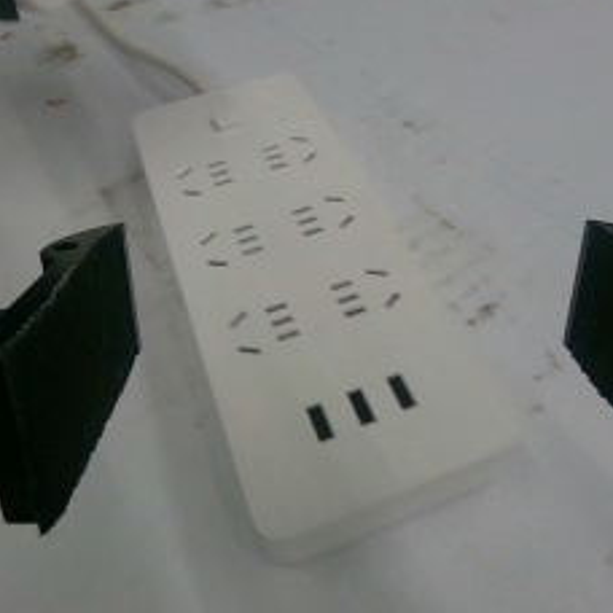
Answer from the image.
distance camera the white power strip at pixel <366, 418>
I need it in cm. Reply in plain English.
The camera sees the white power strip at pixel <366, 418> at a depth of 18.1 cm.
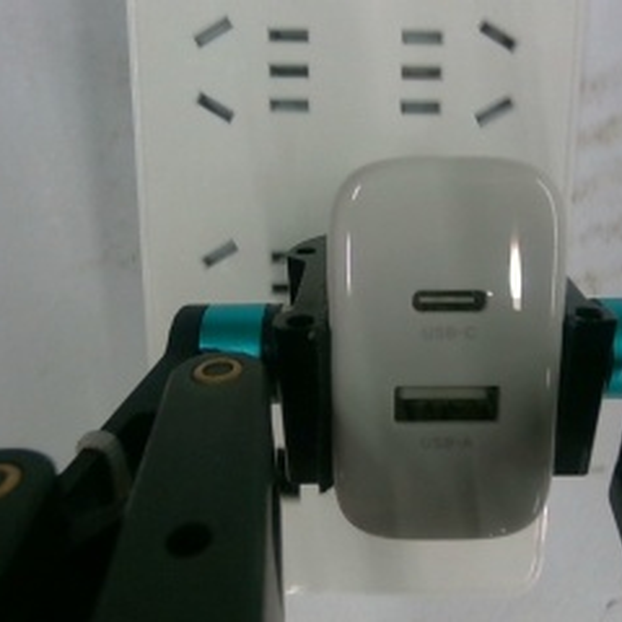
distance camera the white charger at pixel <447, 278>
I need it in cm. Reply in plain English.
The camera sees the white charger at pixel <447, 278> at a depth of 8.3 cm.
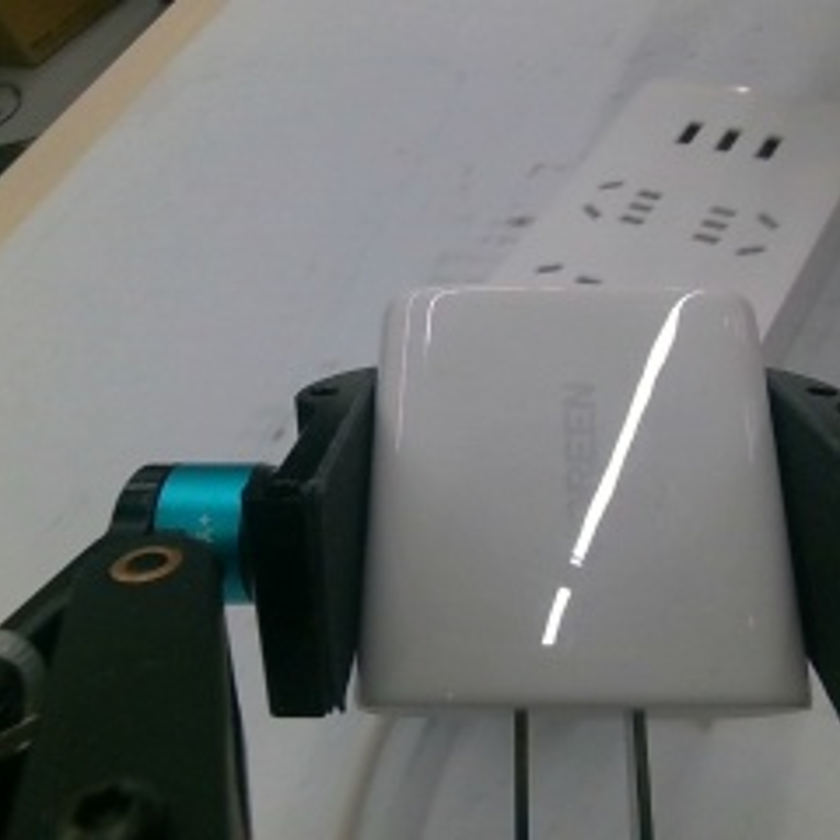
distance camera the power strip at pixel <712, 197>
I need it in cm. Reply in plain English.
The camera sees the power strip at pixel <712, 197> at a depth of 24.3 cm.
